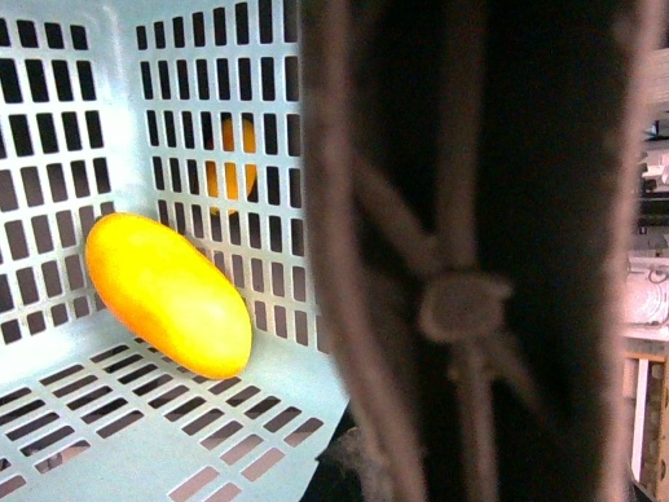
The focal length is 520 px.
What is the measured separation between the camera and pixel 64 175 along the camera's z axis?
0.989ft

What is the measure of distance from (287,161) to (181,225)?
0.10 metres

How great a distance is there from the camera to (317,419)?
0.27 metres

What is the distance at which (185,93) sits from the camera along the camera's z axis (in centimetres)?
29.4

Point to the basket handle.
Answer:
[479,271]

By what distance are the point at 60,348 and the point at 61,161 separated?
0.12 meters

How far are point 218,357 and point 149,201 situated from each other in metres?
0.11

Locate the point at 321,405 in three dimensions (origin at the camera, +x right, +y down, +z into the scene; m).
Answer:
(-0.007, 0.085, 0.280)

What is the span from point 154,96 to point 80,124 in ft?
0.15

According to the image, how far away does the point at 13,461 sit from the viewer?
0.25 meters

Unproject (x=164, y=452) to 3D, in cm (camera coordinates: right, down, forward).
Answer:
(-8.4, 10.0, 25.3)

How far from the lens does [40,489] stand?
0.756ft

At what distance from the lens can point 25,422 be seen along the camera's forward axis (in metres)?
0.27

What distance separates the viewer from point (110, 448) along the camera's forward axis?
25.4cm

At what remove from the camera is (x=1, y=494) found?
229 mm
